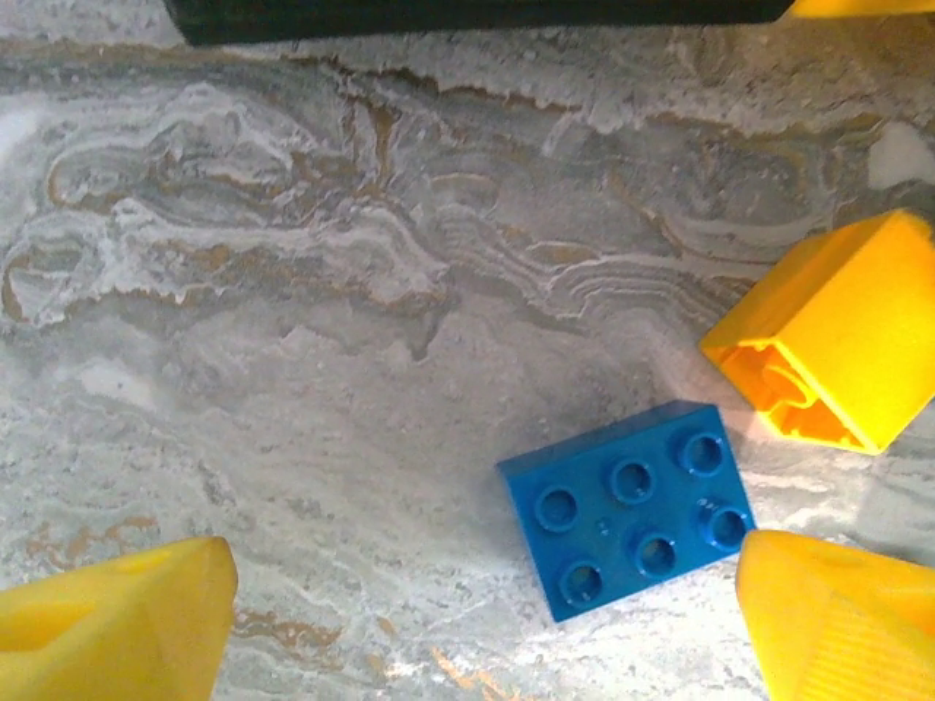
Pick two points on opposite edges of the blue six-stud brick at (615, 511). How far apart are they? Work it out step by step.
True size ≈ 4.7 cm
Edges: (528, 543), (737, 467)
Size in pixels = √((737 − 528)² + (543 − 467)²) = 222 px
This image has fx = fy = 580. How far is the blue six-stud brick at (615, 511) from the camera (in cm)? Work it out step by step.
Depth = focal length × true size / size in pixels = 580 × 4.7 / 222 = 12.3 cm
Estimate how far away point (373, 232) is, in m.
0.135
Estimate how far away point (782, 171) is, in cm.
14.4
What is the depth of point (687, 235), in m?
0.142
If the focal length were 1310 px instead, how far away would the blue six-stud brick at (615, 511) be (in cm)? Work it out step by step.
Depth = focal length × true size / size in pixels = 1310 × 4.7 / 222 = 27.7 cm
